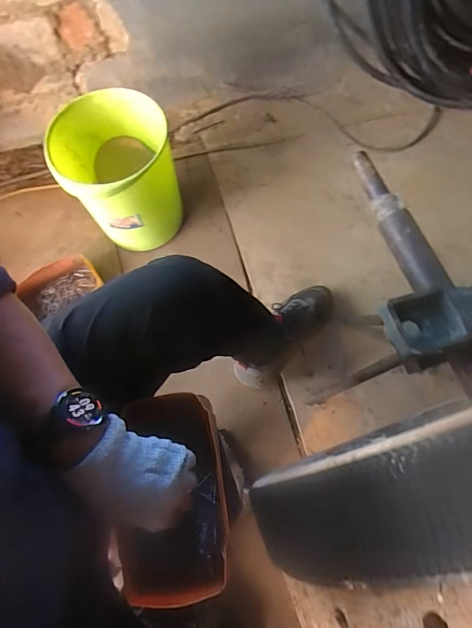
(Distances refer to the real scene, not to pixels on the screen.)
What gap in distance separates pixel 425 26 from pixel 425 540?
1.16 meters

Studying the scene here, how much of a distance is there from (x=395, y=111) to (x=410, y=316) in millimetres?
888

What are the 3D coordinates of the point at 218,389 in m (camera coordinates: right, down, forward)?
(-0.038, 0.165, 0.912)

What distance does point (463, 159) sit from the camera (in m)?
1.08

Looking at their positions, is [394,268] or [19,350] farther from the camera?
[394,268]

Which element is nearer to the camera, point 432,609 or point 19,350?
point 432,609

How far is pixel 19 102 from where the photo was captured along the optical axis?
3.167 ft

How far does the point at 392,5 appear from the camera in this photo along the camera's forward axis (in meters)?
0.94

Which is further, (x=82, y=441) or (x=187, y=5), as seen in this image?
(x=187, y=5)

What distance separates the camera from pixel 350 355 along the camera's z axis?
3.072 ft

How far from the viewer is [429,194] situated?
3.455ft

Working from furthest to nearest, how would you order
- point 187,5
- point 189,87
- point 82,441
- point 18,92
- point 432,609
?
1. point 189,87
2. point 18,92
3. point 187,5
4. point 82,441
5. point 432,609

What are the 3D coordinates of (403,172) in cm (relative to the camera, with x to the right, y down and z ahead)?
(43.1, -36.4, 107.6)

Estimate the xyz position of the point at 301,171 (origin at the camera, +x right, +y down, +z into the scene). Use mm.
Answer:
(169, -367, 1070)

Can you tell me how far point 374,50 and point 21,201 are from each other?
3.137 feet

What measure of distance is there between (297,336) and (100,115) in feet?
1.98

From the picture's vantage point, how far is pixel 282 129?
43.70 inches

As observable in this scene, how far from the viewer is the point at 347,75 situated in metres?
1.11

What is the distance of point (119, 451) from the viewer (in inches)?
15.60

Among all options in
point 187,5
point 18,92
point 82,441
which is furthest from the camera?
point 18,92

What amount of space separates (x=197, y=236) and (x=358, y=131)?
0.50 m

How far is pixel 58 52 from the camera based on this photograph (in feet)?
2.91

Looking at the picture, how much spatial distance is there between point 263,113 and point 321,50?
0.682 feet
